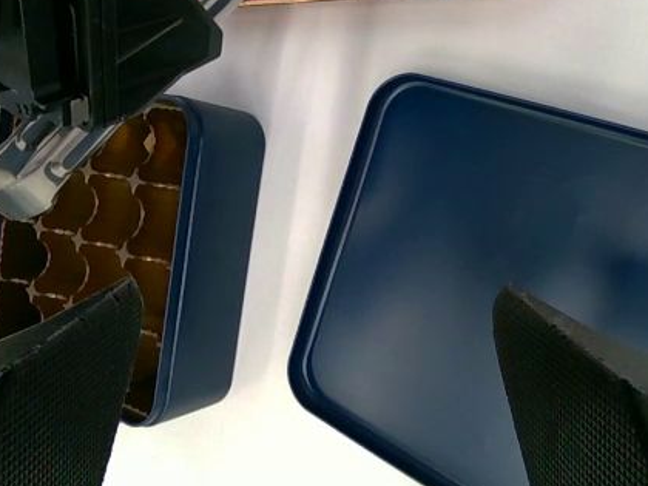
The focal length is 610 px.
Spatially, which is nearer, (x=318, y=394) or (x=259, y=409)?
(x=318, y=394)

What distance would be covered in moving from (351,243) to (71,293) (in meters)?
0.188

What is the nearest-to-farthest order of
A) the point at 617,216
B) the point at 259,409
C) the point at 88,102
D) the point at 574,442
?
the point at 574,442 < the point at 88,102 < the point at 617,216 < the point at 259,409

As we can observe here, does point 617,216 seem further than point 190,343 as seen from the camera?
No

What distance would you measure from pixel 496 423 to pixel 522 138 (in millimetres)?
133

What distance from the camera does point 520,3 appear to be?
0.274 metres

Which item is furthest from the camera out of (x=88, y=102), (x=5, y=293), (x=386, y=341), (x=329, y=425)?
(x=5, y=293)

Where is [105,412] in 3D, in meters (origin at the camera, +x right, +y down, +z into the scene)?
(-0.045, 0.035, 0.124)

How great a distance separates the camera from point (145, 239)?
346 millimetres

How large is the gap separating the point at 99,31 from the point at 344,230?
0.571 feet

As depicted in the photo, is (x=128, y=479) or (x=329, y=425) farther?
(x=128, y=479)

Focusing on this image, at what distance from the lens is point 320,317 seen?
33.5cm

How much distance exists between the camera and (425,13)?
299 millimetres

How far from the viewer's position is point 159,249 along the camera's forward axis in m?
0.341

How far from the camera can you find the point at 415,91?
30.2cm

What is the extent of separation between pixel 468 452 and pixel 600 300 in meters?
0.096

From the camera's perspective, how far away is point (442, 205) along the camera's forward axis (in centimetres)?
29.6

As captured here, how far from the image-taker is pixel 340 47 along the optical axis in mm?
327

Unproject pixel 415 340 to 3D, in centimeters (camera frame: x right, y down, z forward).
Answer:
(4.6, 4.9, 30.5)

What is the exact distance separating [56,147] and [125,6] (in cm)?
5.4

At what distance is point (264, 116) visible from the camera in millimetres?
355

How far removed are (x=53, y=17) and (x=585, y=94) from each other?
212 millimetres

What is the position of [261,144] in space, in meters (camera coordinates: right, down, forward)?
(-0.037, -0.058, 0.352)
